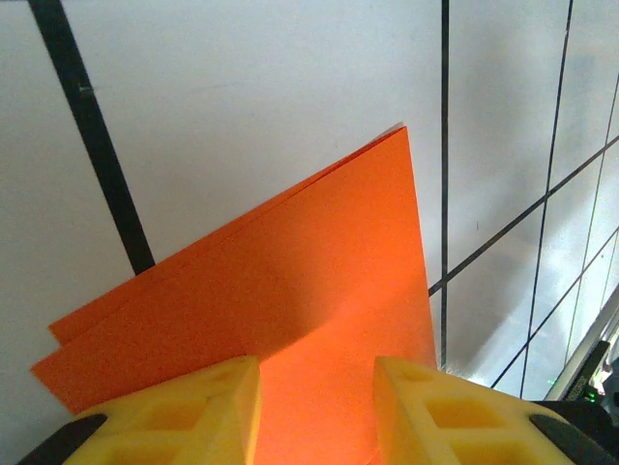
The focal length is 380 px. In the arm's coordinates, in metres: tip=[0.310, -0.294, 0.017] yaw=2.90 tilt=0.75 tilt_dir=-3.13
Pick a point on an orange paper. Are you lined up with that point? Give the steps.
Orange paper: at (310, 285)
Where the gripper would land if lowered straight down: (290, 358)
Error right in the image ≈ 0.007 m
Error up in the image ≈ 0.018 m
Image right, in the arm's axes = (cos(yaw), sin(yaw)) = (cos(2.90), sin(2.90)) = (-0.971, 0.239)
Image up, in the arm's axes = (-sin(yaw), cos(yaw)) = (-0.239, -0.971)
Move = error right × image right + error up × image up = 0.007 × (-0.971, 0.239) + 0.018 × (-0.239, -0.971) = (-0.011, -0.016) m
Target = tip + move = (0.310, -0.294) + (-0.011, -0.016) = (0.299, -0.310) m
Length of the move = √((-0.011)² + (-0.016)²) = 0.019 m
Lined up (within 0.02 m)? 0.019 < 0.02, so yes
